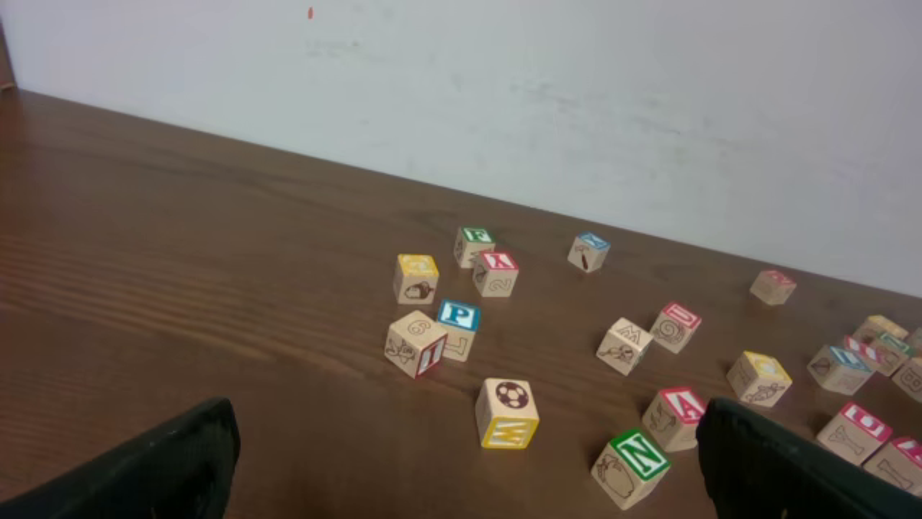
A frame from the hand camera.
Prompt: To get to the blue-lettered cube at 458,316 in this view, which way must the pale yellow-faced cube at 623,348 slide, left or right?
[1] left [2] right
Response: 1

Prompt: Is the pale yellow-faced cube at 623,348 narrower than a width of 0.06 meters?
[1] No [2] Yes
Response: 2

